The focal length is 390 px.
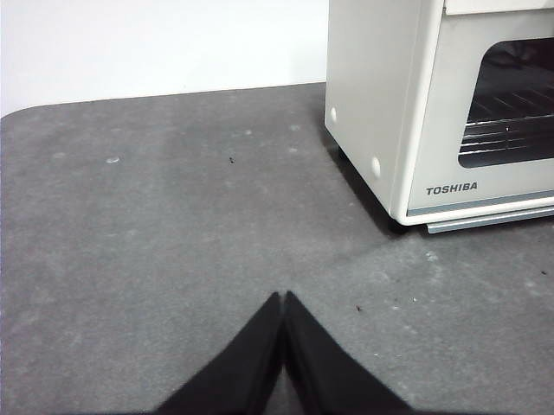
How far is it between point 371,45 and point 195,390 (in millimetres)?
290

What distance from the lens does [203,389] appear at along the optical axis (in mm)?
73

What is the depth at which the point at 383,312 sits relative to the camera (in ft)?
0.88

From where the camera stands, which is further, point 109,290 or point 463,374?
point 109,290

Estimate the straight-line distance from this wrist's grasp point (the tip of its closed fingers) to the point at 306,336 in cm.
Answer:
3.4

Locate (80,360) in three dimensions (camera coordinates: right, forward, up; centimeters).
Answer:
(-12.6, 24.4, -9.5)

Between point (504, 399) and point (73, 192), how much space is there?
41.2 cm

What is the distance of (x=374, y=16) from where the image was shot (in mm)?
291

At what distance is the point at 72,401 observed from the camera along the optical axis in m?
0.22

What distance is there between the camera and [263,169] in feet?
1.46

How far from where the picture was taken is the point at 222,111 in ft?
1.98

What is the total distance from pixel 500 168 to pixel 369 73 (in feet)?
0.41

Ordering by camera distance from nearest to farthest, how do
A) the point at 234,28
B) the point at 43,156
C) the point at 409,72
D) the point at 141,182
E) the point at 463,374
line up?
the point at 463,374 < the point at 409,72 < the point at 141,182 < the point at 43,156 < the point at 234,28

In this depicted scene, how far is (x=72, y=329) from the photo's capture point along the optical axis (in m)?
0.26

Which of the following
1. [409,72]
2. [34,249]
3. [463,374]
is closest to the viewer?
[463,374]

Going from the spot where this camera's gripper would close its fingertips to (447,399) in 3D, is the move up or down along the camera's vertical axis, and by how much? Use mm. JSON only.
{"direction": "down", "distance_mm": 76}

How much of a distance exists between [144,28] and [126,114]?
0.14 meters

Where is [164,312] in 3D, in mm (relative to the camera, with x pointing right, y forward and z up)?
(-83, 274, -73)

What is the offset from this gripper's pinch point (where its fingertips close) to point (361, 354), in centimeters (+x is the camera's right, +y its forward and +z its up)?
(4.7, 11.9, -6.1)

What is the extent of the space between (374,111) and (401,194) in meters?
0.07

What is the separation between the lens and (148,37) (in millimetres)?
619

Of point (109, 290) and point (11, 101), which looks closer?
point (109, 290)

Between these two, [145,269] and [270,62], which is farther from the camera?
[270,62]

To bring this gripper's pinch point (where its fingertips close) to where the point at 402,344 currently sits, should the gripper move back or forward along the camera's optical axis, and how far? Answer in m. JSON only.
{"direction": "forward", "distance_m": 0.124}

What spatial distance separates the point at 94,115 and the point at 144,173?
0.756 ft

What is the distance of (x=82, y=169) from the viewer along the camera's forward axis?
454mm

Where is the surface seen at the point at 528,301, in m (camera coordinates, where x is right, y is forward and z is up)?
(0.169, 0.273, -0.065)
